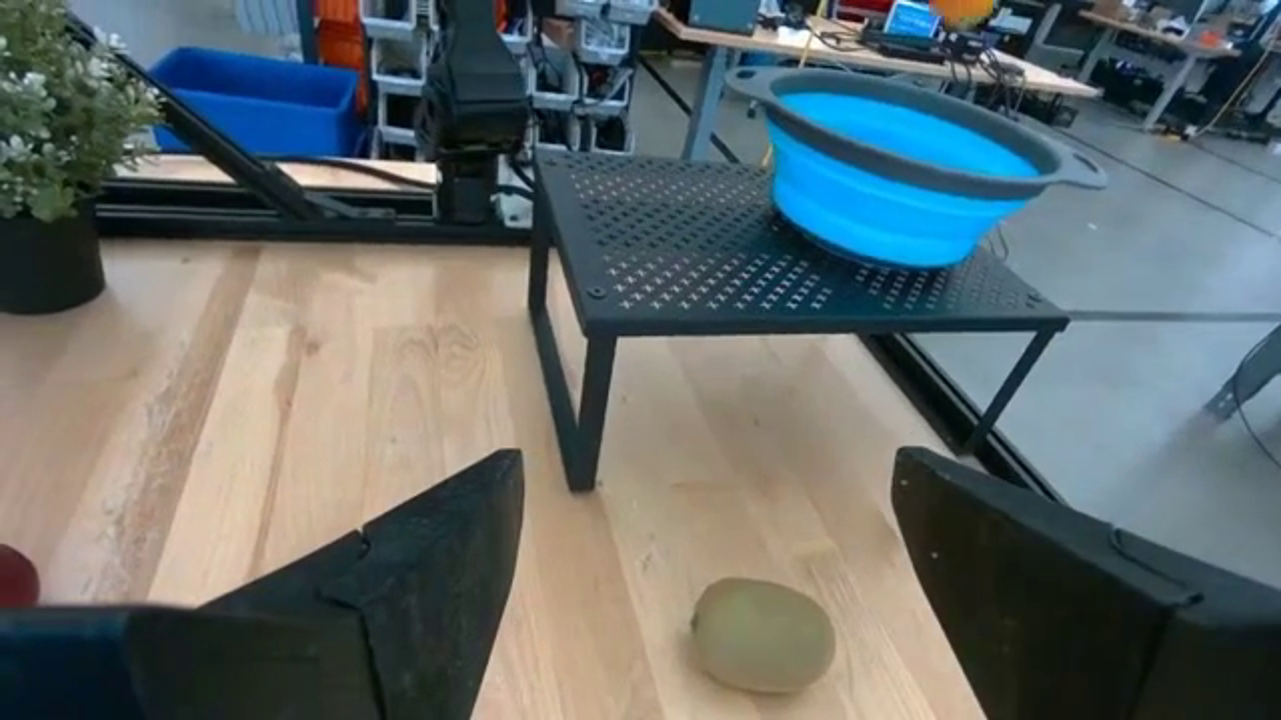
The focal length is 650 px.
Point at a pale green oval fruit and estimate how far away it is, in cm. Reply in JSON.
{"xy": [763, 629], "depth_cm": 30.9}
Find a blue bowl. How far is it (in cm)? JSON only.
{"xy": [905, 167], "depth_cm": 34.4}
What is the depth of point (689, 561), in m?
0.381
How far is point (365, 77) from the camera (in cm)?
207.8
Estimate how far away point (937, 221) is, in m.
0.374
